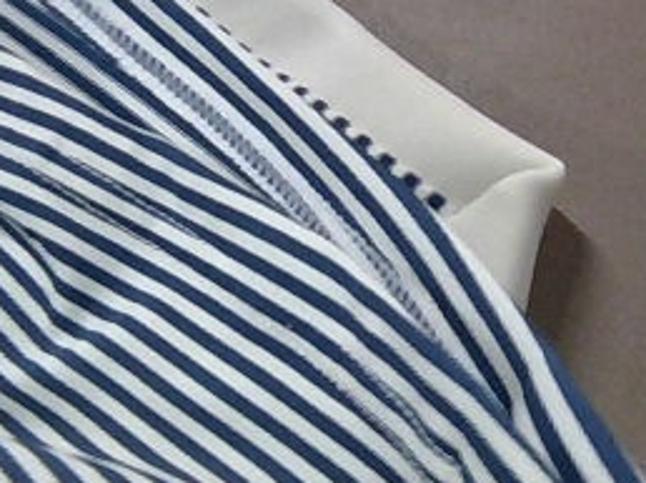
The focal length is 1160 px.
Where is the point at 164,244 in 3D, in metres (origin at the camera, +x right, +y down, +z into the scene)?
(-0.033, 0.001, 0.246)

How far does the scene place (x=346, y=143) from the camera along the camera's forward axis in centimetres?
24.3

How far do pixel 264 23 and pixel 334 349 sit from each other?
8.2 cm

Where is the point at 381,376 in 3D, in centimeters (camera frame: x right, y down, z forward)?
(1.1, 2.6, 22.2)

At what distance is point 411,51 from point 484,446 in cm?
10.3

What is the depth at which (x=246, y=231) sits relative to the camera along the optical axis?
0.241 meters

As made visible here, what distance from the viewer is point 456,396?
0.210 meters

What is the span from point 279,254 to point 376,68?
4.8cm

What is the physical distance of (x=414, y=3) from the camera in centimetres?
26.9

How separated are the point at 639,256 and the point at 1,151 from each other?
13.6 centimetres

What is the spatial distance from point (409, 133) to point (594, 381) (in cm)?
6.4

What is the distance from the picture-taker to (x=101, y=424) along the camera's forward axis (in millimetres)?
236

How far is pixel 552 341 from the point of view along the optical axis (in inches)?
9.20

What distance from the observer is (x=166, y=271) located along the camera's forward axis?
244 mm

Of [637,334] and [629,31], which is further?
[629,31]

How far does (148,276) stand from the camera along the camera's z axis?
24.5 centimetres

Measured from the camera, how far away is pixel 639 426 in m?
0.223

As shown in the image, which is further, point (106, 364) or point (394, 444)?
point (106, 364)

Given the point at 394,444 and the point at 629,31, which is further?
the point at 629,31

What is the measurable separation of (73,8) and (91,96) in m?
0.022

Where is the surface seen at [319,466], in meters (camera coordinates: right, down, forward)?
(-0.001, 0.043, 0.219)
